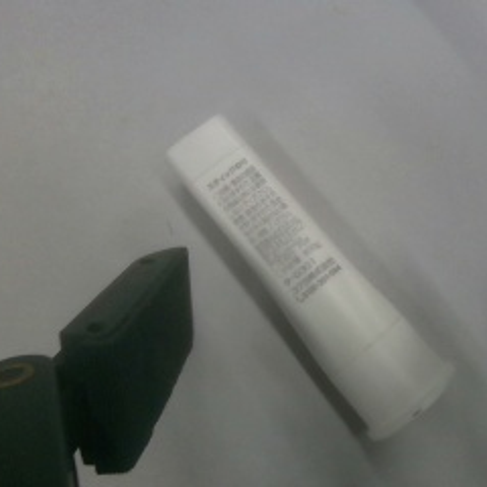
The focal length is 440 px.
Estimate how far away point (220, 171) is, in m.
0.112
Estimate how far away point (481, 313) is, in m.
0.127
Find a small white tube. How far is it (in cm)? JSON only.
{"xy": [390, 376], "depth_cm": 9.9}
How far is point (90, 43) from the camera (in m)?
0.142
